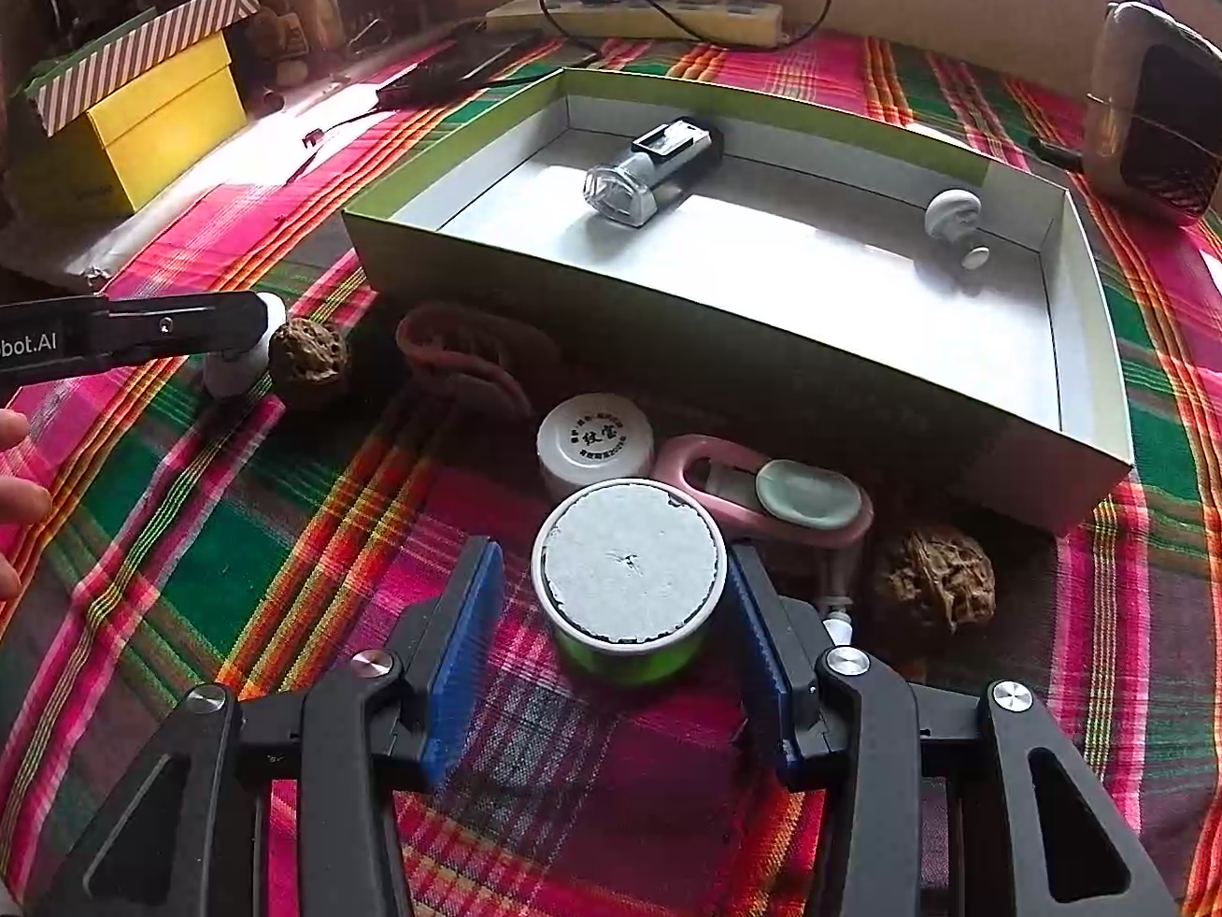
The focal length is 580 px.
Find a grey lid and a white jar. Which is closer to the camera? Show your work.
Grey lid: at (627, 581), depth ≈ 9.5 cm
White jar: at (597, 439), depth ≈ 13.0 cm
Depths: 9.5 < 13.0
Answer: grey lid
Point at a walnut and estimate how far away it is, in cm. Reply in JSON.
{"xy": [308, 356], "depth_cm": 14.9}
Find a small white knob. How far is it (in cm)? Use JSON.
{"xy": [950, 216], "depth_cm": 18.1}
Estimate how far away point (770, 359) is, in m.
0.130
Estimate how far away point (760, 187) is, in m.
0.224
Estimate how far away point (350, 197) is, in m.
0.258
